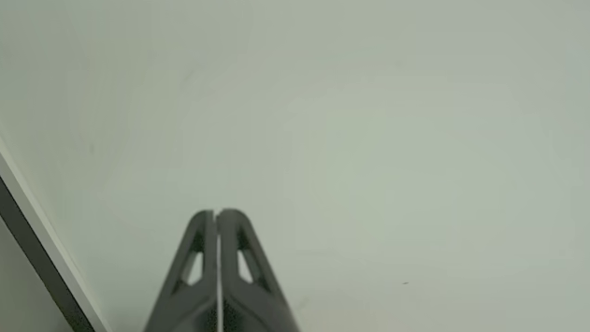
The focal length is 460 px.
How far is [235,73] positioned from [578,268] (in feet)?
1.918

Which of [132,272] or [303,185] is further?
[132,272]

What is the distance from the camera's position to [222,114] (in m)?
0.592

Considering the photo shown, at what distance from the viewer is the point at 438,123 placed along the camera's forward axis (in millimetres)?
616

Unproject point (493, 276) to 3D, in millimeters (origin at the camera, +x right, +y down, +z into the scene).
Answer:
(297, 169, 749)

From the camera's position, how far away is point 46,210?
0.658 metres

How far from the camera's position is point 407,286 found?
757mm

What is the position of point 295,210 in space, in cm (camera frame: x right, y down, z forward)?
(0.0, 6.5, 67.6)

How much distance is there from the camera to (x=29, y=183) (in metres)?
0.632

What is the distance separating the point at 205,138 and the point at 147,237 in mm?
202

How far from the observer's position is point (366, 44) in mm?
559

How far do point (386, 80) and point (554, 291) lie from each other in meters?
0.451

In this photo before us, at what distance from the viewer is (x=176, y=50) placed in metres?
0.546

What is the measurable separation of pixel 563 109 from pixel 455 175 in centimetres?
14.1

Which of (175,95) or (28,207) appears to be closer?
(175,95)

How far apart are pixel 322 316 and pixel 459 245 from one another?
0.248 m

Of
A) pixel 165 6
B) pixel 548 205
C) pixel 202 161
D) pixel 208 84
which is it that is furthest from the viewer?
pixel 548 205

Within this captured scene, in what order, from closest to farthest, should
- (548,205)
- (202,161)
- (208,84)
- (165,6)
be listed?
(165,6) < (208,84) < (202,161) < (548,205)

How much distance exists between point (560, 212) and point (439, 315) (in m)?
0.242

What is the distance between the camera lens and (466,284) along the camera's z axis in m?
0.759

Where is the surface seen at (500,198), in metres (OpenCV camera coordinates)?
(0.275, 0.046, 0.678)

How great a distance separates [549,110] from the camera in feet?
2.016

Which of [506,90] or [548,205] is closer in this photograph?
[506,90]
